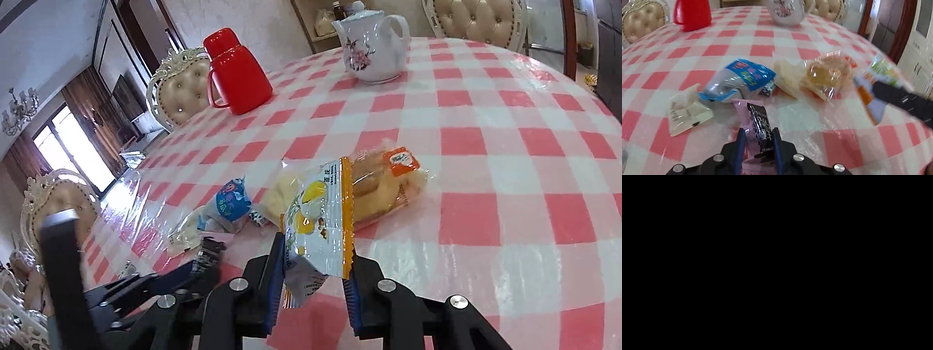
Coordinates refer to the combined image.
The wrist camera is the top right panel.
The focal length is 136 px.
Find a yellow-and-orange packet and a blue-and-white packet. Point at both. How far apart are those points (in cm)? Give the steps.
Yellow-and-orange packet: at (868, 90), depth ≈ 10.1 cm
Blue-and-white packet: at (738, 82), depth ≈ 15.7 cm
Gap across the image ≈ 13.1 cm
Depth gap = 15.7 - 10.1 = 5.6 cm
Straight-line distance = sqrt(gap across the image^2 + depth gap^2) = sqrt(13.1^2 + 5.6^2) = 14.2 cm
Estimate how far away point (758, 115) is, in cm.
12.3
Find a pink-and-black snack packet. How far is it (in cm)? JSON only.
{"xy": [758, 130], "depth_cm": 10.9}
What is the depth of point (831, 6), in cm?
85.1
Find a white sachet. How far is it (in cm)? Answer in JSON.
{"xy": [687, 113], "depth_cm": 15.0}
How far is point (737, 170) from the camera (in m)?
0.072
